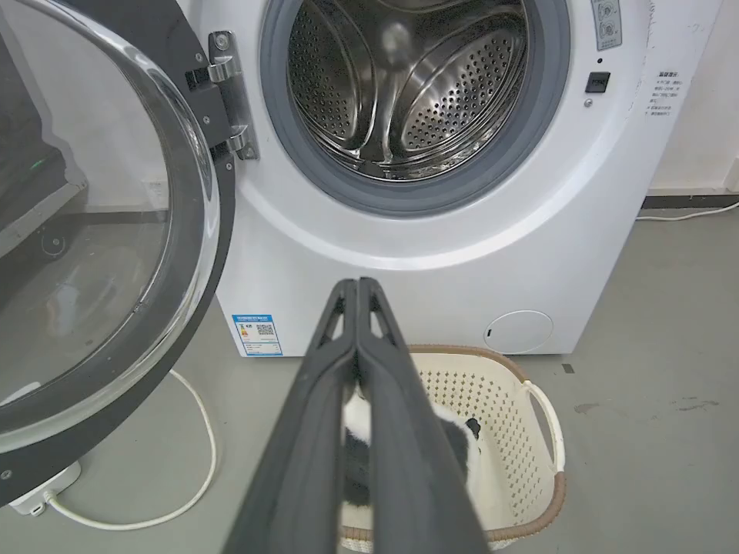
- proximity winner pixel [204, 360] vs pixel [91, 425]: Pixel [91, 425].
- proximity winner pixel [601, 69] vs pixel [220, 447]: Pixel [601, 69].
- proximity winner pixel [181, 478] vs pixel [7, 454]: Pixel [7, 454].
